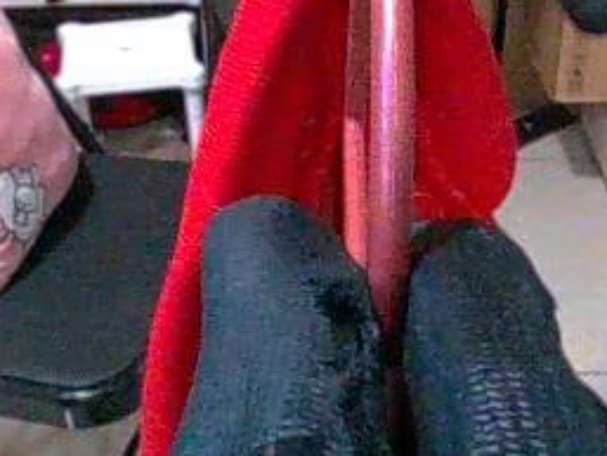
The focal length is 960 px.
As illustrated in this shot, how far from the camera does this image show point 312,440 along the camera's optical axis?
62 mm

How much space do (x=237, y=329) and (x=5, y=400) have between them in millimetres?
840

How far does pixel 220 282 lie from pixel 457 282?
19 millimetres

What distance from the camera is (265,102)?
0.125 metres

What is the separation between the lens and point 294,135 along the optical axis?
0.131 meters

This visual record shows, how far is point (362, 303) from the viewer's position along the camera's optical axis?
75mm

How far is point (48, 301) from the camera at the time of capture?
0.913m

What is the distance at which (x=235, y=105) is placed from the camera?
12.5cm

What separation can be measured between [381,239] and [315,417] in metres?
0.027

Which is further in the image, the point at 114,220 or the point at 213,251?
the point at 114,220

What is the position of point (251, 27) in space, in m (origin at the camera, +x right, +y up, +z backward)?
(-0.007, 0.027, -0.127)

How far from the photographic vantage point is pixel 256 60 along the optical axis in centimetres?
12.4

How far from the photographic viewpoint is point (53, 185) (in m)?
0.962

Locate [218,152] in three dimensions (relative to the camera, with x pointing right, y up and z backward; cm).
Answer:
(-1.1, 1.0, -12.7)

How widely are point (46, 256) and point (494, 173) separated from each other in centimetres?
85.1

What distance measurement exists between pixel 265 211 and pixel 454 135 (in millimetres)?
73

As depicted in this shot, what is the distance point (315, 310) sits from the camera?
0.072m

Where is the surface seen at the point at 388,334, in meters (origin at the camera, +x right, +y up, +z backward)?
(0.007, -0.009, -0.083)

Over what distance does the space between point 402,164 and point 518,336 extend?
0.081 ft
